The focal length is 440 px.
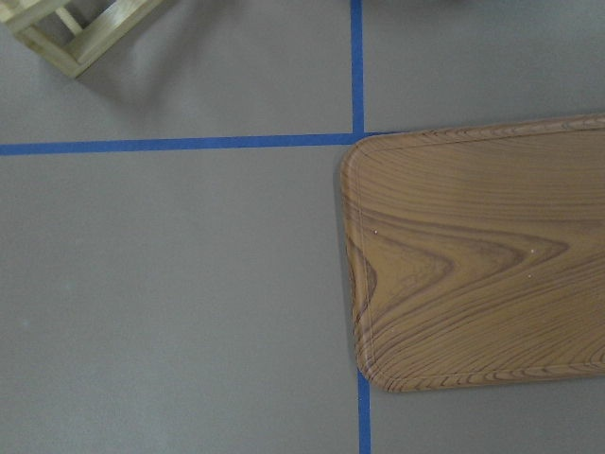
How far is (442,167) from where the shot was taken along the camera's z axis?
37.1cm

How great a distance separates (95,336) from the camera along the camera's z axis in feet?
1.30

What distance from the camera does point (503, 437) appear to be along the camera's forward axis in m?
0.38

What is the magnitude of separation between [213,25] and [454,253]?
29.3 centimetres

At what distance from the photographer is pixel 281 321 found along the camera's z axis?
388mm

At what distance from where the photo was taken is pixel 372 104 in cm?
38.7

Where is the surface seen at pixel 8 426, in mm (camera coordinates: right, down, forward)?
(-269, 180, 400)

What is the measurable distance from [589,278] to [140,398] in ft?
1.31

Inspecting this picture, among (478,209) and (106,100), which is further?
(106,100)

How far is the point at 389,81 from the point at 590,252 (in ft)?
0.73

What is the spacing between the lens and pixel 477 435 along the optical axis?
14.89 inches

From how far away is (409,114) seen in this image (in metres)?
0.39

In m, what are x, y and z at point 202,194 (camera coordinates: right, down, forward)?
(-0.090, -0.032, 0.393)

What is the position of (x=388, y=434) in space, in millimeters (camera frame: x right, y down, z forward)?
(74, 178, 382)

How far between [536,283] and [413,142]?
0.512 feet

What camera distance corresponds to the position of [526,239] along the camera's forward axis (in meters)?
0.37

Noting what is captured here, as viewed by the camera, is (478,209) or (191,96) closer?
(478,209)

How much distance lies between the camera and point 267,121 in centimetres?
39.2

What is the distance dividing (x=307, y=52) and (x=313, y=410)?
315mm

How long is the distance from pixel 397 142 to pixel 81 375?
13.71 inches
